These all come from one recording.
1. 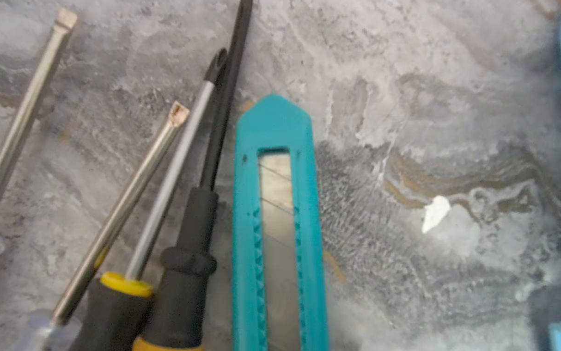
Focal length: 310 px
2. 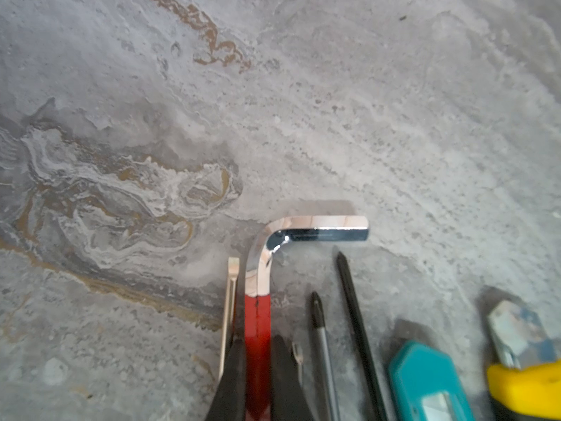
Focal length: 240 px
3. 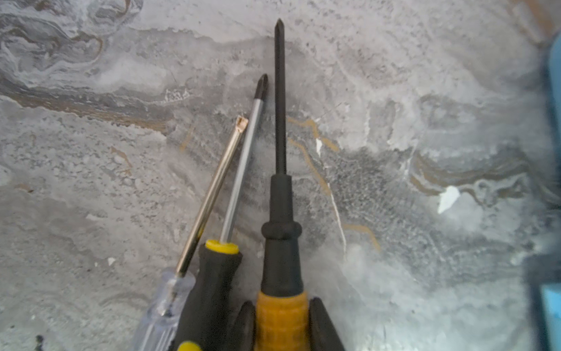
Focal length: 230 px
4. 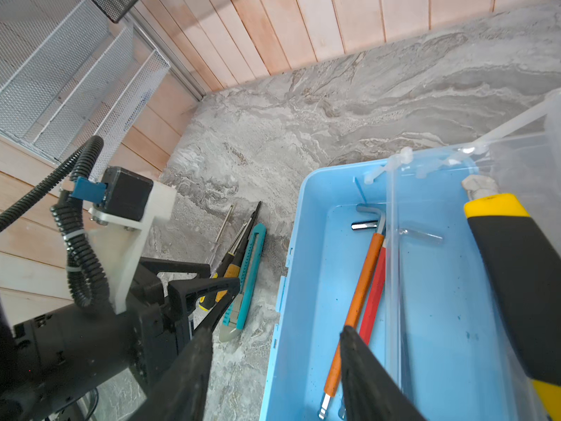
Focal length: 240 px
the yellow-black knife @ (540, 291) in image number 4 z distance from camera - 13.5 centimeters
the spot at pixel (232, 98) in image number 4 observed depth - 61.6 centimeters
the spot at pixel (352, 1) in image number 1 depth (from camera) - 11.7 centimeters
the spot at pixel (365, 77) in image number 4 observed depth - 40.2 centimeters
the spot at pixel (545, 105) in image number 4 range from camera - 14.1 centimeters
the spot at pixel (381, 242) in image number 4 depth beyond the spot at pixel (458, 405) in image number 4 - 6.7 centimeters
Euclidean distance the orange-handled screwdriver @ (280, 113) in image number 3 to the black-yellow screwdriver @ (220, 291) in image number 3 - 7.5 centimeters
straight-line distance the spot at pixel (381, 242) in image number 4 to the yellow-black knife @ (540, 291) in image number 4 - 12.8 centimeters
